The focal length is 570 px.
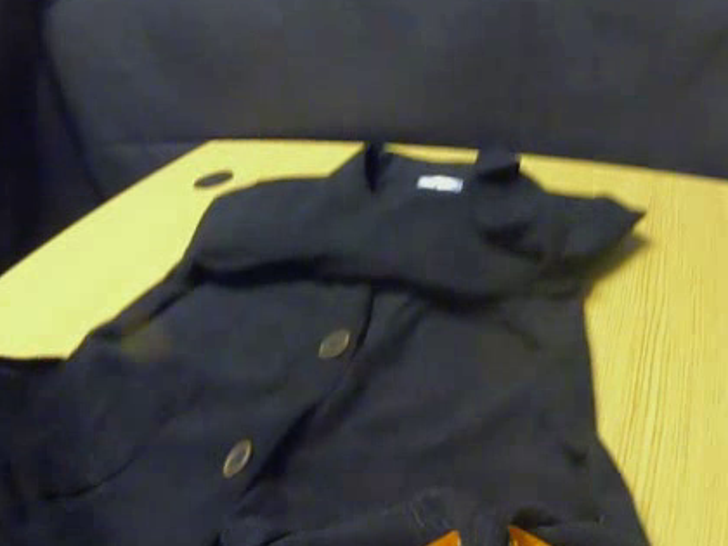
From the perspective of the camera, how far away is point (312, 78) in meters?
0.805

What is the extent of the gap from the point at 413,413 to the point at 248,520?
12.2 centimetres

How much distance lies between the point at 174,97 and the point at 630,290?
0.830 metres

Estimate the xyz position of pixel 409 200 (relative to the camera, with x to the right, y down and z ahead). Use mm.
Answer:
(41, -77, 525)

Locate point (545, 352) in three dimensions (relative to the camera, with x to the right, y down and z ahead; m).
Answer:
(0.117, 0.057, 0.354)

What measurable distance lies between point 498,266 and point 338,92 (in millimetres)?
507

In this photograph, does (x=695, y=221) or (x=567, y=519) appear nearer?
(x=567, y=519)

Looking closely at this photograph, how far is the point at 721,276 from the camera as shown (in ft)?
1.388

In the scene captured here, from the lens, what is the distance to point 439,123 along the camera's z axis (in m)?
0.771

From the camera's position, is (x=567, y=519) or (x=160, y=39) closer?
(x=567, y=519)

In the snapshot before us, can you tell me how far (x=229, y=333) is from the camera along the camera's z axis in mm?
416

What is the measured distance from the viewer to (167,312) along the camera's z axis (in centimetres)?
45.5

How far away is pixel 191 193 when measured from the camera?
718mm

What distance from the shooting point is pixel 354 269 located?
431 mm

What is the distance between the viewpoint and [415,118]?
0.780 m

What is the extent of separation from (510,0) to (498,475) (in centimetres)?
61.9

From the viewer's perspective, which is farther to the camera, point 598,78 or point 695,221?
point 598,78

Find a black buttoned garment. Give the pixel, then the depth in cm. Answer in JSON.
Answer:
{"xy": [344, 363], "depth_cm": 35.9}
